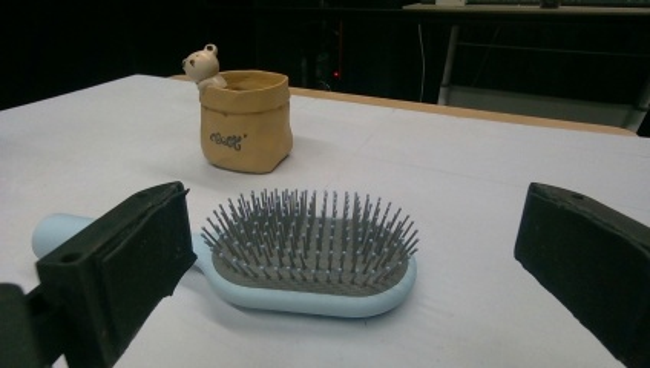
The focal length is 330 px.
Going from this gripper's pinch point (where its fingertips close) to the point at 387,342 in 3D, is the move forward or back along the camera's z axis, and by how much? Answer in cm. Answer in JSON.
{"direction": "forward", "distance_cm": 4.5}

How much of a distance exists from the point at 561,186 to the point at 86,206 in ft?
1.252

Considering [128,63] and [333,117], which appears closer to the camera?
[333,117]

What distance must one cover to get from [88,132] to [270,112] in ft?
0.879

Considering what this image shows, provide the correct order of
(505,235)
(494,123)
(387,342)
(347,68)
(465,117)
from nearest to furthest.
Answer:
(387,342) < (505,235) < (494,123) < (465,117) < (347,68)

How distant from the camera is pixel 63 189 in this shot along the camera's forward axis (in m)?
0.287

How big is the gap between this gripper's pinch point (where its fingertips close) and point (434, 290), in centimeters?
10.2

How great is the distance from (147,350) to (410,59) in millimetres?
1680

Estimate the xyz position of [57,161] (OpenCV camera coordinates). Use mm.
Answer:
(-269, -22, 333)

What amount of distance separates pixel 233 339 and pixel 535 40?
1.704 m

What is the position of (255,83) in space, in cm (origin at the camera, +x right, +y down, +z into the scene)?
(-6.5, -9.5, 31.5)

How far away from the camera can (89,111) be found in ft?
1.523

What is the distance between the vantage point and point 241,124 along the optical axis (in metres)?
0.274

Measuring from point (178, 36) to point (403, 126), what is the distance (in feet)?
4.515

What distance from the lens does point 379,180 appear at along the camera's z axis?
0.287m

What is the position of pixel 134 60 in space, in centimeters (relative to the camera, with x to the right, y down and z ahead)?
(-74.7, -48.4, 130.1)

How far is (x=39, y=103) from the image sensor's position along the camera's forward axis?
1.638ft

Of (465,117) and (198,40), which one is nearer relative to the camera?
(465,117)

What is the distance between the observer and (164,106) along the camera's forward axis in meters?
0.476

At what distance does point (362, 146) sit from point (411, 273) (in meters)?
0.188

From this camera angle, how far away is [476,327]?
16.2cm

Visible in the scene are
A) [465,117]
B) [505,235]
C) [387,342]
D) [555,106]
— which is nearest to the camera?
[387,342]

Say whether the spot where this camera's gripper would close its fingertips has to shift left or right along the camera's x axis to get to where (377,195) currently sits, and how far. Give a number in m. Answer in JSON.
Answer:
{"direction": "right", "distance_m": 0.034}

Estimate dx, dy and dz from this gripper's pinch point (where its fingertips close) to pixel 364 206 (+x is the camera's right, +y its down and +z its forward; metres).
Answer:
(0.021, 0.011, 0.141)

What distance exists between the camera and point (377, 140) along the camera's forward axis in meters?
0.359

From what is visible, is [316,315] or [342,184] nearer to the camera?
[316,315]

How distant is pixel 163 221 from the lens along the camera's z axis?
7.6cm
